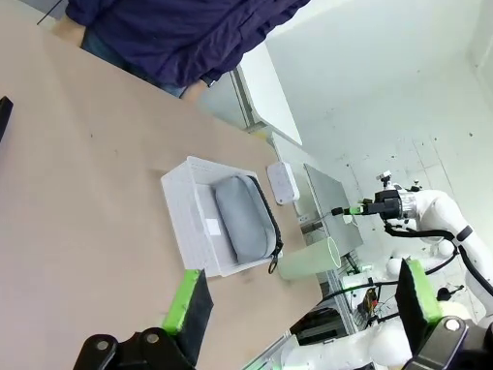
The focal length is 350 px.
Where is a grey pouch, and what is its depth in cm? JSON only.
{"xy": [248, 218], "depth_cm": 69.6}
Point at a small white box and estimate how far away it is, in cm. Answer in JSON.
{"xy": [204, 243], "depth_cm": 55.3}
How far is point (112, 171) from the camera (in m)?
0.50
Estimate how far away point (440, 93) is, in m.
3.25
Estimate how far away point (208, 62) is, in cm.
78.8
